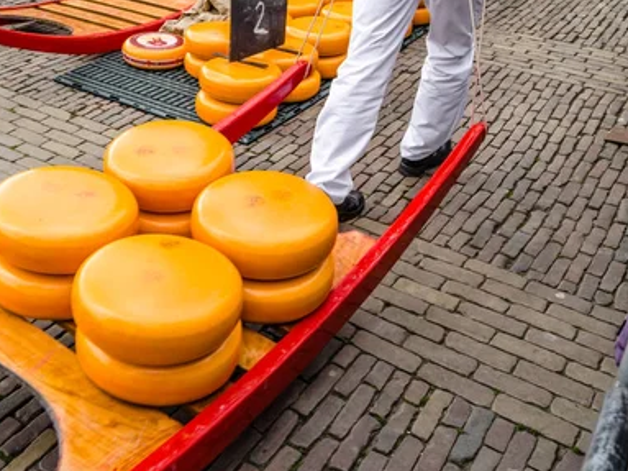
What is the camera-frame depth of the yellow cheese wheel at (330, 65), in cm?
518.9
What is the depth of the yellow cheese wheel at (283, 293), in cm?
237.7
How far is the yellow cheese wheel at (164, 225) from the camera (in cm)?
262.9
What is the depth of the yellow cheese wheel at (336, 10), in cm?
531.6
